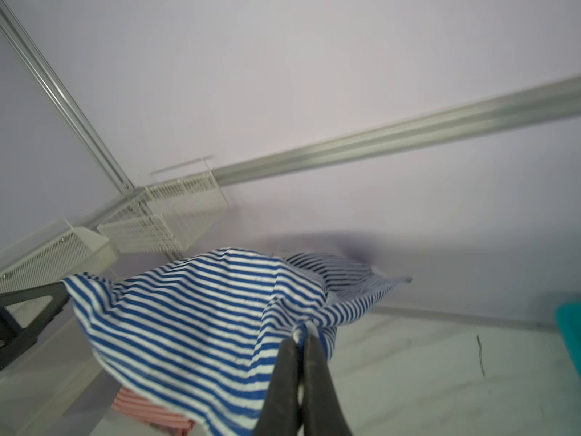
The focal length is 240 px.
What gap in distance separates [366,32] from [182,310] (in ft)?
1.25

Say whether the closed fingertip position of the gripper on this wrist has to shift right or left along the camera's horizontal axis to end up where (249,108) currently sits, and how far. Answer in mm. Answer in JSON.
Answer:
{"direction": "left", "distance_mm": 78}

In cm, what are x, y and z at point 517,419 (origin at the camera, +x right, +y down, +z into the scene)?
(33.3, 27.6, 35.6)

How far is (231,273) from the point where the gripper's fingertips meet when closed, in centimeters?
13.4

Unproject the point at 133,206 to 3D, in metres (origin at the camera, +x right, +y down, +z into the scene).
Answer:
(-0.461, -0.034, 0.738)

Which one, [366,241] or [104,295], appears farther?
[366,241]

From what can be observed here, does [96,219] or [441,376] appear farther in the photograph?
[96,219]

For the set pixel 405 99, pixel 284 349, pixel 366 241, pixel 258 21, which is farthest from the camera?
pixel 366 241

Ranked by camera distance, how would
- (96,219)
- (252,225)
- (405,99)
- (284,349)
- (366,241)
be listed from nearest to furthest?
(284,349), (405,99), (366,241), (252,225), (96,219)

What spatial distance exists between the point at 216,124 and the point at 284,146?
156 millimetres

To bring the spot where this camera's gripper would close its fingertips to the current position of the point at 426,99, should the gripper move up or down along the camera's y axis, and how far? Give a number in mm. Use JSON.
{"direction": "up", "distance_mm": 205}

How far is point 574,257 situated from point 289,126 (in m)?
0.49

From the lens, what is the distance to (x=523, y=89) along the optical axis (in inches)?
11.30

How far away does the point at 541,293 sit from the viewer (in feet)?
1.36

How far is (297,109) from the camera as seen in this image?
422mm

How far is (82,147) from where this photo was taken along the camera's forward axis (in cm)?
69.2

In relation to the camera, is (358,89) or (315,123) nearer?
(358,89)

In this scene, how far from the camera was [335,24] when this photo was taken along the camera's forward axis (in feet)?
1.10

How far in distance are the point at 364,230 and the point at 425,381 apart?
271mm

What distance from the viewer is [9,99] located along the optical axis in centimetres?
58.7

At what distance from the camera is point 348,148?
0.41m

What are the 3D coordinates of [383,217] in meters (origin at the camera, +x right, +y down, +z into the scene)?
(0.178, -0.003, 0.463)

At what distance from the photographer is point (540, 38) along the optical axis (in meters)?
0.26

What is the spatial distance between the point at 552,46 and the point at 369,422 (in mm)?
556

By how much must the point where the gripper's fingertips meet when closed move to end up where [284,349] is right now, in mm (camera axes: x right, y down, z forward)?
(-4, -5, -9)

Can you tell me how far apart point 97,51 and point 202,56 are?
28.5cm

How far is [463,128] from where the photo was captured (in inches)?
12.80
